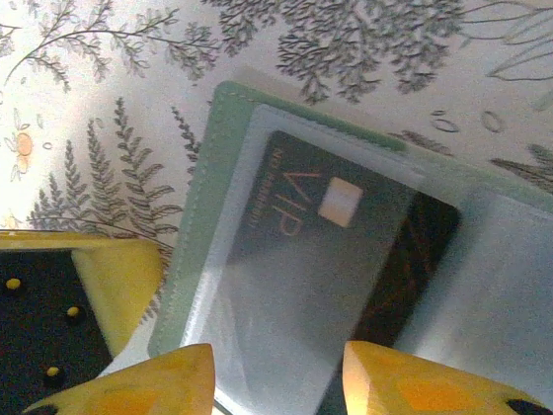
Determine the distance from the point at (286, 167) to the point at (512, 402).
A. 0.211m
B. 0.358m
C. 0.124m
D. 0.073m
D.
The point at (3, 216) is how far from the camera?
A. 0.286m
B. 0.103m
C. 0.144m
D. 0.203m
D.
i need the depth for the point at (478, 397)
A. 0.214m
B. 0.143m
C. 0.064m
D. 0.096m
C.
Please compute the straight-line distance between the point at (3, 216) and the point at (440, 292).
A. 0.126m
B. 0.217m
B.
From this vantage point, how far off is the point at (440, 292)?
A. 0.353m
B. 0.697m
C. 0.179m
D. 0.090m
D.
